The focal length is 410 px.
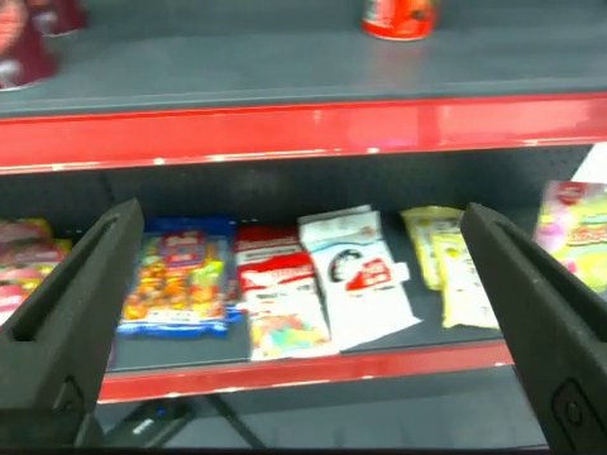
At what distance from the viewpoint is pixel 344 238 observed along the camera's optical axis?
0.72 meters

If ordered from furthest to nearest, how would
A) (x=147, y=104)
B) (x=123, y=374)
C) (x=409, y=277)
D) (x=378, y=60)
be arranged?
(x=409, y=277) > (x=123, y=374) > (x=378, y=60) > (x=147, y=104)

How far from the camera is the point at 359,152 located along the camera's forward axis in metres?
0.33

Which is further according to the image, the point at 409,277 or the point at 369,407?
the point at 369,407

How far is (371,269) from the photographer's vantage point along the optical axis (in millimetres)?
687

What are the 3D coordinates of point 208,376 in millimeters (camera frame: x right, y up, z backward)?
(-141, -221, -598)

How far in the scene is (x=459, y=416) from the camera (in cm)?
98.1

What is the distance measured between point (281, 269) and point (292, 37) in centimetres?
36.4

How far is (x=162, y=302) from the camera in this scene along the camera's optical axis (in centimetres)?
63.0

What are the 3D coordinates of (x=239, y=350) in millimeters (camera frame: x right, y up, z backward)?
(-97, -187, -614)

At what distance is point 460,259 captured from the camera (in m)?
0.73

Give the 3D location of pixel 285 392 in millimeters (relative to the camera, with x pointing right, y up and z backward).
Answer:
(-44, -396, -978)

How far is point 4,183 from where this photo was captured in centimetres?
68.1

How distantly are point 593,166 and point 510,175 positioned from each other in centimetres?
17.0

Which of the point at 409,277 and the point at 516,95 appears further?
the point at 409,277

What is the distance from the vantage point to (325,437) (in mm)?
925

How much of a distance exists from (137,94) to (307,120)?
13.6cm

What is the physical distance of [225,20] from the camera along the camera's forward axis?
1.483 feet

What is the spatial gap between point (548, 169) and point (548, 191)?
0.22 metres

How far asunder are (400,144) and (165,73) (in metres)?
0.21

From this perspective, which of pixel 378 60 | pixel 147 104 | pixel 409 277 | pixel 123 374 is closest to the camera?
pixel 147 104

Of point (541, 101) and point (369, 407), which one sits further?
point (369, 407)

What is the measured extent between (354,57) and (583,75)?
0.19 m
